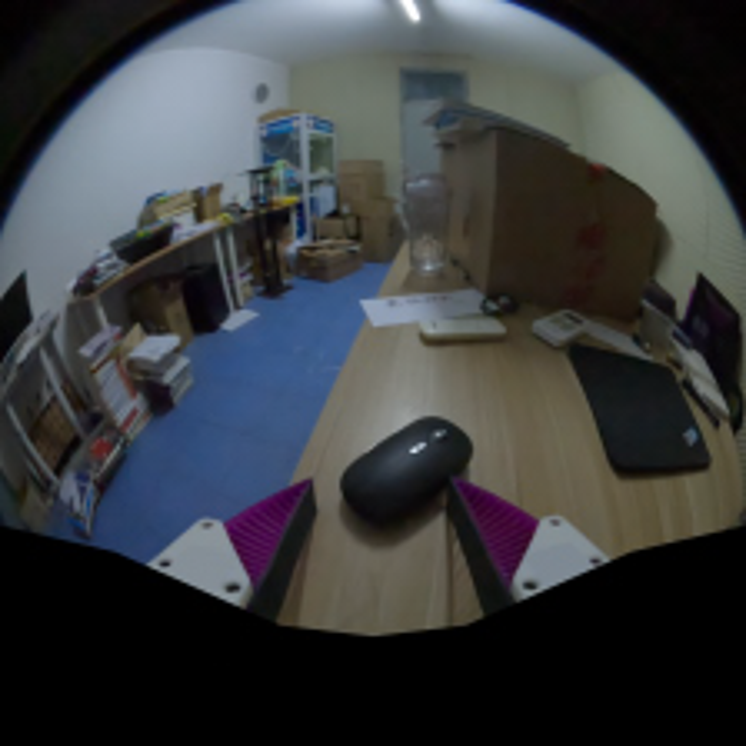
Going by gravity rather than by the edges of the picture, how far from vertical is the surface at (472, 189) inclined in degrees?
about 1 deg
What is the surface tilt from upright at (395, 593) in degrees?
about 90 deg
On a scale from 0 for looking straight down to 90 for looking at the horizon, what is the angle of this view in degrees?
about 52 deg
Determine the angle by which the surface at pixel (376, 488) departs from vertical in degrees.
about 71 deg
